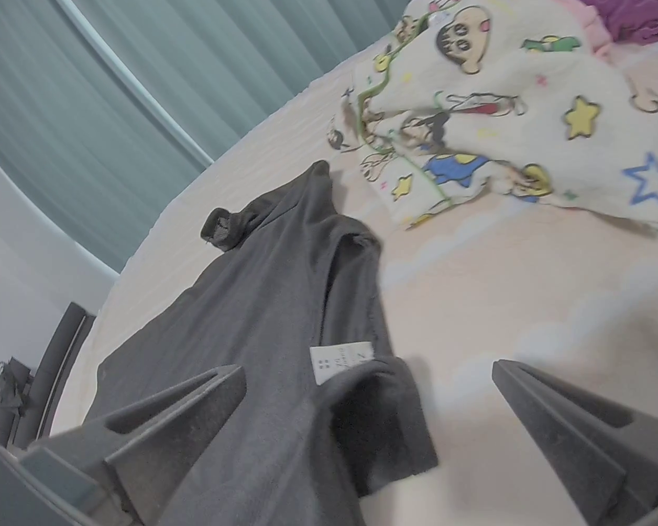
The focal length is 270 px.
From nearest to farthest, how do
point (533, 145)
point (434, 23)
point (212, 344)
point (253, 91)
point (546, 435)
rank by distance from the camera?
point (546, 435), point (533, 145), point (434, 23), point (212, 344), point (253, 91)

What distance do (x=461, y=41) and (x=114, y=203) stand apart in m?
2.287

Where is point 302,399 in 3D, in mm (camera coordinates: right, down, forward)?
(-17, 81, 154)

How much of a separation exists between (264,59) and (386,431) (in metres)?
1.554

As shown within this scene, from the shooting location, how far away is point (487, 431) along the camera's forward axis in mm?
90

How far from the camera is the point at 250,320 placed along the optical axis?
22.4cm

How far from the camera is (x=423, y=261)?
158 mm

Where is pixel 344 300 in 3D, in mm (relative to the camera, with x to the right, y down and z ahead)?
(10, 24, 172)

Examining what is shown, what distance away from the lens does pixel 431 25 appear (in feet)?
0.506

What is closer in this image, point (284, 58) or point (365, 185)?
point (365, 185)

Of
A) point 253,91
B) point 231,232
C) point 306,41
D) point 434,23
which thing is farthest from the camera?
point 253,91

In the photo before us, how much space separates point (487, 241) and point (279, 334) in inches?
5.82

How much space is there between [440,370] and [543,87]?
0.540ft

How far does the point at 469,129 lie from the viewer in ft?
0.477

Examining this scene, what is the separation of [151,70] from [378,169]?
1.656 m

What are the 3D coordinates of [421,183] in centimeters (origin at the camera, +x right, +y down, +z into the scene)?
(6.3, -5.4, 17.2)

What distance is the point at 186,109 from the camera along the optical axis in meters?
1.301

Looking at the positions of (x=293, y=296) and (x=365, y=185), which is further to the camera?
(x=365, y=185)

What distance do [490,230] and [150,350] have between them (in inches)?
15.94

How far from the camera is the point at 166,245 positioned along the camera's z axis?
0.705 meters

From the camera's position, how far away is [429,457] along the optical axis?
0.097 m

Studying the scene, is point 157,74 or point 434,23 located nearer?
point 434,23

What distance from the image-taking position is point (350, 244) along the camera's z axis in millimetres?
191
